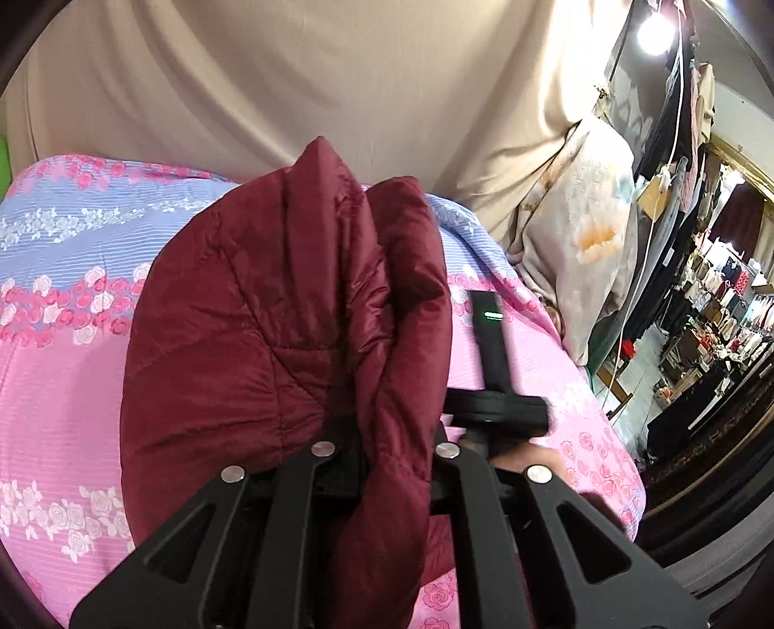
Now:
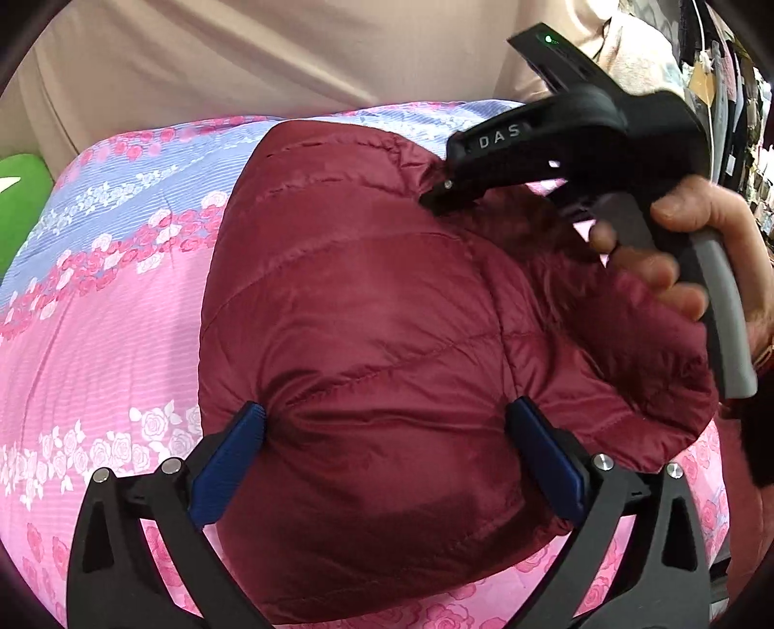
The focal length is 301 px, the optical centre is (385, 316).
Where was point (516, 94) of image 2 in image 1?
[456, 191]
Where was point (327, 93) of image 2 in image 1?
[272, 162]
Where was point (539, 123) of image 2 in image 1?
moved
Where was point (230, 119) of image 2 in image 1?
[177, 169]
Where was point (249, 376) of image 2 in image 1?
hidden
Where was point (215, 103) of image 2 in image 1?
[166, 149]
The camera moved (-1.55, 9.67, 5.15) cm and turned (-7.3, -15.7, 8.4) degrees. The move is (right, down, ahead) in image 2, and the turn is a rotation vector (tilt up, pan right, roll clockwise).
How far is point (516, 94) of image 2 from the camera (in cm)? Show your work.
Same point in image 1: (456, 191)
Lens distortion: too large to triangulate
Depth by eye ≈ 50.1 cm
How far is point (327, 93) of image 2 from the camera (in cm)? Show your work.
Same point in image 1: (272, 162)
Lens distortion: too large to triangulate
Depth by eye ≈ 47.0 cm
